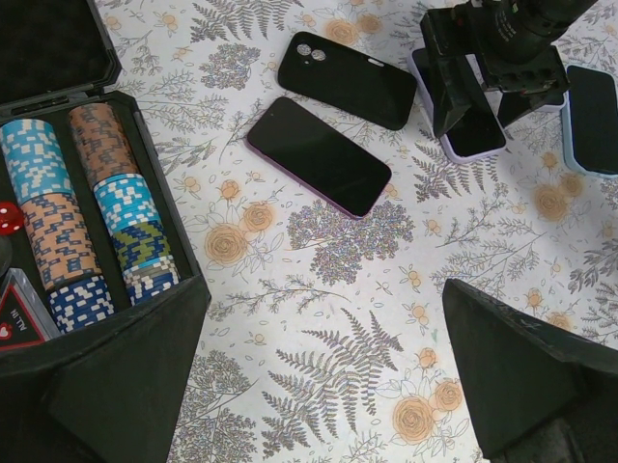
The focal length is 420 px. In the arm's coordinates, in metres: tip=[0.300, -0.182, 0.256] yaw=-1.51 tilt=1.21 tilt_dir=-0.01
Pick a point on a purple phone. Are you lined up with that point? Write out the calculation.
Purple phone: at (291, 137)
Going straight down, the gripper lands at: (270, 341)
Gap right in the picture: about 0.011 m
Gap up in the picture: about 0.203 m
Picture right, in the arm's axes = (cos(yaw), sin(yaw)) = (cos(-1.51), sin(-1.51)) = (0.061, -0.998)
Picture up, in the arm's axes = (-sin(yaw), cos(yaw)) = (0.998, 0.061)
Move = gap right * picture right + gap up * picture up = 0.011 * (0.061, -0.998) + 0.203 * (0.998, 0.061) = (0.203, 0.001) m
Goal = tip + move = (0.300, -0.182) + (0.203, 0.001) = (0.503, -0.181) m
Length of the move = sqrt(0.203^2 + 0.001^2) = 0.203 m
Lined up (within 0.02 m)? 0.203 >= 0.02, so no
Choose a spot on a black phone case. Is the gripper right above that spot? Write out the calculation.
Black phone case: at (350, 81)
Going straight down, the gripper lands at: (270, 341)
Gap right in the picture: about 0.075 m
Gap up in the picture: about 0.283 m
Picture right, in the arm's axes = (cos(yaw), sin(yaw)) = (cos(-1.51), sin(-1.51)) = (0.061, -0.998)
Picture up, in the arm's axes = (-sin(yaw), cos(yaw)) = (0.998, 0.061)
Move = gap right * picture right + gap up * picture up = 0.075 * (0.061, -0.998) + 0.283 * (0.998, 0.061) = (0.287, -0.058) m
Goal = tip + move = (0.300, -0.182) + (0.287, -0.058) = (0.587, -0.240) m
Length of the move = sqrt(0.287^2 + (-0.058)^2) = 0.293 m
Lined up (within 0.02 m)? 0.293 >= 0.02, so no
